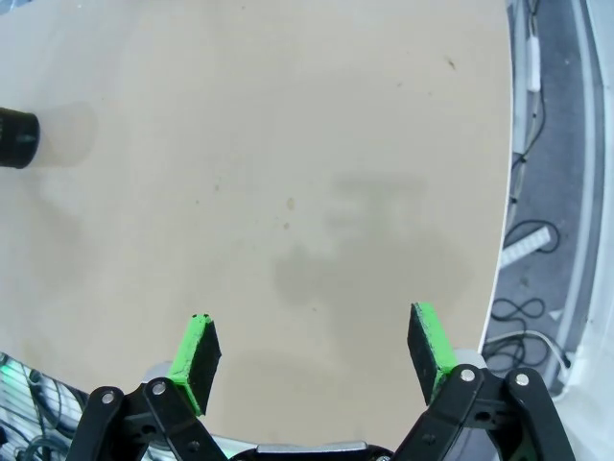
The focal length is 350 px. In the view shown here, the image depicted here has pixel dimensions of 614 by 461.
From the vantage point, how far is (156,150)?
0.348 metres

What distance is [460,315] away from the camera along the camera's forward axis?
34.6 centimetres

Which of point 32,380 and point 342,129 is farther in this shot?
point 32,380

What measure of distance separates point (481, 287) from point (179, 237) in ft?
1.079

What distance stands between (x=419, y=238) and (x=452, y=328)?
107 mm

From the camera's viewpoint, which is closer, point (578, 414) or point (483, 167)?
point (483, 167)

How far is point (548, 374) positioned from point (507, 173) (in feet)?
4.362

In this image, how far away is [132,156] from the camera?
35.0 cm

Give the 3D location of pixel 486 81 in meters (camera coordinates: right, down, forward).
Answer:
(0.197, -0.172, 0.321)

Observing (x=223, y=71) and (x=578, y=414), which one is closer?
(x=223, y=71)

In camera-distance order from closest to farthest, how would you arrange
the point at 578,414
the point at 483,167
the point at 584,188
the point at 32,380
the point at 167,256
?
the point at 483,167 < the point at 167,256 < the point at 32,380 < the point at 578,414 < the point at 584,188

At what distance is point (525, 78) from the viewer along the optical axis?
3.528 feet

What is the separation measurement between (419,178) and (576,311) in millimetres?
1335

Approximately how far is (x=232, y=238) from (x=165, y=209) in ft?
0.270

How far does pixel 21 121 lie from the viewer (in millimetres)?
328

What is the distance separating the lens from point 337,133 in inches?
13.24

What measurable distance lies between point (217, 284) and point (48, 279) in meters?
0.252

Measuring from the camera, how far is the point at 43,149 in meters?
0.357

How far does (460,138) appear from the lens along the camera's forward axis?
12.96 inches

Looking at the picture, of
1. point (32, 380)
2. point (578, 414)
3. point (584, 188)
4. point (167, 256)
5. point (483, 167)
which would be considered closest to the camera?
point (483, 167)

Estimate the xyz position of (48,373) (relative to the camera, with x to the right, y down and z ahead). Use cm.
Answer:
(-38.5, 20.2, 38.5)

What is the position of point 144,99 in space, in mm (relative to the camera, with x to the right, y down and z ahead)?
(-186, -157, 344)

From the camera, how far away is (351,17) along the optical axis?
0.323 meters
